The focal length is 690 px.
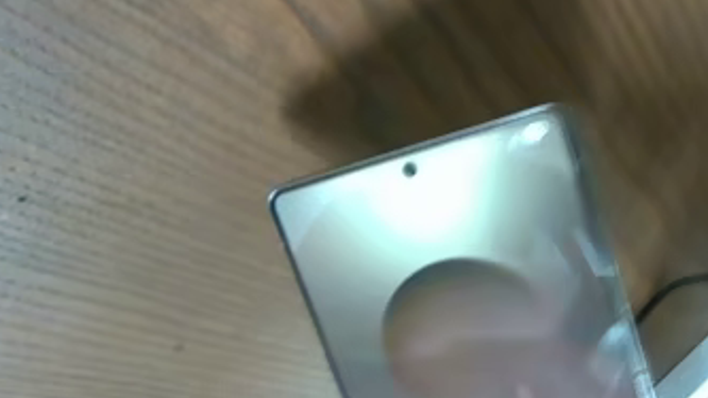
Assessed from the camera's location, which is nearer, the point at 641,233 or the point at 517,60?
the point at 517,60

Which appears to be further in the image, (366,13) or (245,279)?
(245,279)

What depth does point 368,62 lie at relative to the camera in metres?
0.193

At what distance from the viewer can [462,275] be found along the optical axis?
163 mm

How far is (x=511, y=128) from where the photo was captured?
15.1 centimetres

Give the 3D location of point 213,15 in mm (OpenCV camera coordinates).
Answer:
(-31, -42, 167)

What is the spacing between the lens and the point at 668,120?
279 mm

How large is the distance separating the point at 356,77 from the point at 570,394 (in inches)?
4.01

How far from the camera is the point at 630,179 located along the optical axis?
0.295 m

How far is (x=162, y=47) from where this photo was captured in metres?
0.166

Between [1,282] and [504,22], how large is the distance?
15.3 centimetres

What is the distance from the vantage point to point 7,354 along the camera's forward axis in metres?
0.204

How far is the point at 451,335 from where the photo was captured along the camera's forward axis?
0.168 metres

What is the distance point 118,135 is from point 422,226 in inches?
2.98

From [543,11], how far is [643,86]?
7.2 cm

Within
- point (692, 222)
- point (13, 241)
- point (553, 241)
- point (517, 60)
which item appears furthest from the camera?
point (692, 222)

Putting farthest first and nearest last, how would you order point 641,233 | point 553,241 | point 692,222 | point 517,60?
1. point 692,222
2. point 641,233
3. point 517,60
4. point 553,241

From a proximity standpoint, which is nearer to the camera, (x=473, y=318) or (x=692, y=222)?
(x=473, y=318)

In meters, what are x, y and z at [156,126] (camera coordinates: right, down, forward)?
(-0.047, -0.017, 0.178)

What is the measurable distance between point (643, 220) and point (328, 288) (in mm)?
212

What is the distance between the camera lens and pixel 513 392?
16.7 centimetres

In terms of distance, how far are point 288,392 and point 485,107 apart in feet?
0.449

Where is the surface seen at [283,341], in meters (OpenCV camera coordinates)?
(-0.024, 0.051, 0.255)
